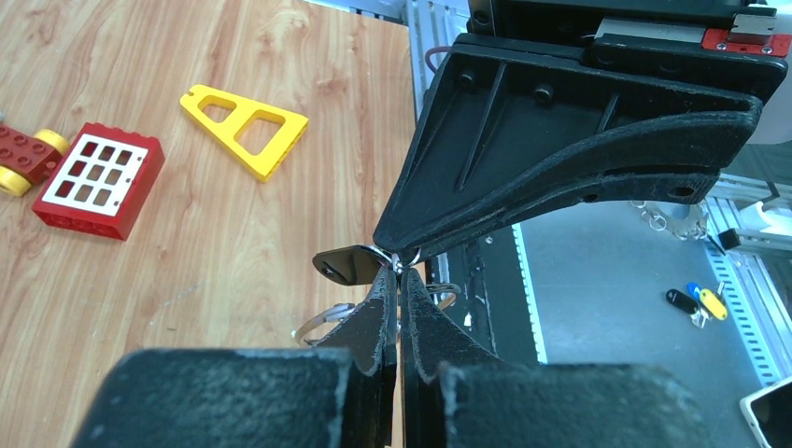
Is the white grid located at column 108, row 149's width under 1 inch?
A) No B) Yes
A)

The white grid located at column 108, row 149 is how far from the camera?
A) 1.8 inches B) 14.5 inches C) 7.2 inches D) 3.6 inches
B)

